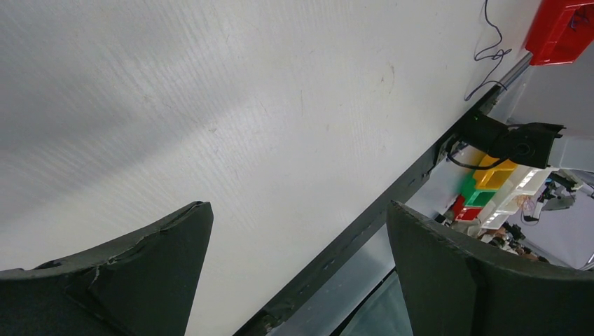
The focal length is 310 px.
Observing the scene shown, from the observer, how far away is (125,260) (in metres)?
0.08

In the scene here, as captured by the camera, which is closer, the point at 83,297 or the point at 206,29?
the point at 83,297

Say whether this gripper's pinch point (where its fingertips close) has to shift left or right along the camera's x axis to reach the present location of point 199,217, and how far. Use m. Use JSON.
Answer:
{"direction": "left", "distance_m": 0.042}

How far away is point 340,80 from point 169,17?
153 millimetres

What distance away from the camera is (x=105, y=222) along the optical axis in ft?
0.61

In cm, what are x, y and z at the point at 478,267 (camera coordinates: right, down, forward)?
(4.3, 2.4, 7.1)

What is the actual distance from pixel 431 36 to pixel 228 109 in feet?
0.82

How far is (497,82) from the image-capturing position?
1.920 ft

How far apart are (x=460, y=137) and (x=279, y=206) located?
0.45 m

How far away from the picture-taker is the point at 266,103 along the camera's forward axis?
22.2 centimetres

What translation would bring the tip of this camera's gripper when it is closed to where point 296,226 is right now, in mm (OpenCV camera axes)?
(-3, 52, 210)

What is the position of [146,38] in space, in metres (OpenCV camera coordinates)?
(-0.076, -0.064, 0.147)

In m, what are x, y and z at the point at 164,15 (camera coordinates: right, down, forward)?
(-0.068, -0.075, 0.147)

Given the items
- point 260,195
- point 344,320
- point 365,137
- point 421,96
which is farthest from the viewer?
point 344,320

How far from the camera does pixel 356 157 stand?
36.3 cm

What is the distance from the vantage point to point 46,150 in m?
0.14

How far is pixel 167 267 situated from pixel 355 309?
0.92m

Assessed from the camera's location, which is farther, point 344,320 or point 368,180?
point 344,320

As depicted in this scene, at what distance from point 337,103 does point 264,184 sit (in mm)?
101

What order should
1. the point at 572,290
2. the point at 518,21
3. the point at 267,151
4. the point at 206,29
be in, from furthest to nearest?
the point at 518,21 > the point at 267,151 > the point at 206,29 > the point at 572,290

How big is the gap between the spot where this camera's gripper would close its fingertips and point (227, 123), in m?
0.09

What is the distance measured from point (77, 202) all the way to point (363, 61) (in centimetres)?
24.0

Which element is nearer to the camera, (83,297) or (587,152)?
(83,297)

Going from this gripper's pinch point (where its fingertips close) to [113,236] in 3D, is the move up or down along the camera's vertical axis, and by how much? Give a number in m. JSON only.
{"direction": "down", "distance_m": 0.028}

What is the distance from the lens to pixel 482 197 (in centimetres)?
101.7

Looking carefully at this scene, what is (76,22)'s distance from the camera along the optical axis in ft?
0.41

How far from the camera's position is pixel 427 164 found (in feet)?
1.89
